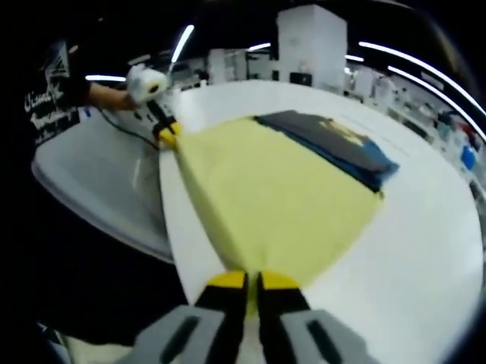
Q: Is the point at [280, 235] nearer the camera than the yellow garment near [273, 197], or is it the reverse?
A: the point at [280, 235]
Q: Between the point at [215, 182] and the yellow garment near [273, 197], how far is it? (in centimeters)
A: roughly 7.6 centimeters
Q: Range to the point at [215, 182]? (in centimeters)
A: roughly 19.7 centimeters
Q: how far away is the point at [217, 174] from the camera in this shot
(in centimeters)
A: roughly 20.7 centimeters
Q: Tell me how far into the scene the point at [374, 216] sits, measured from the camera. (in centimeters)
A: roughly 14.6 centimeters
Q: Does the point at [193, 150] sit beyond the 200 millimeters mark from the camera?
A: yep
